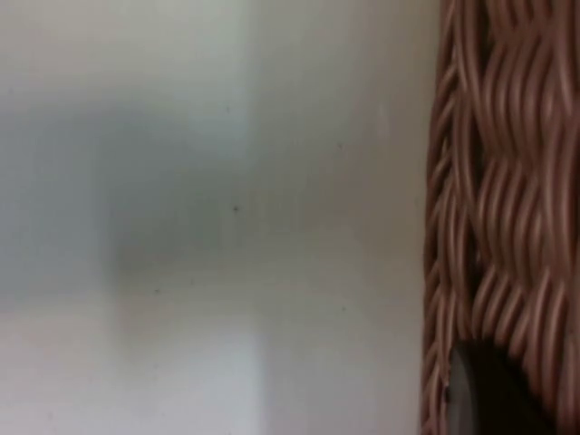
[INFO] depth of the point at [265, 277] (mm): 133
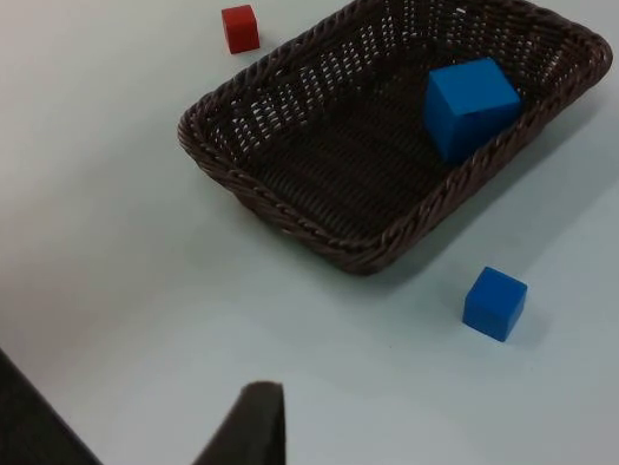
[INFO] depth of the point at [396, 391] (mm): 435
